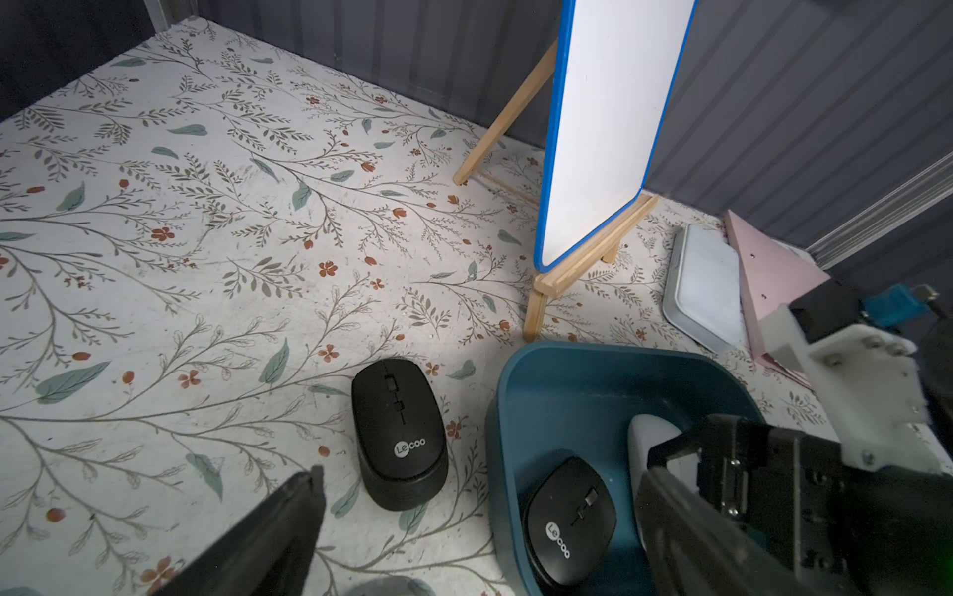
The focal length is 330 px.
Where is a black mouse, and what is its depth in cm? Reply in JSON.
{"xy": [398, 433], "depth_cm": 22.2}
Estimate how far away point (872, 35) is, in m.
0.441
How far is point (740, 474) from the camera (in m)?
0.160
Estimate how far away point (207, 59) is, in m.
0.408
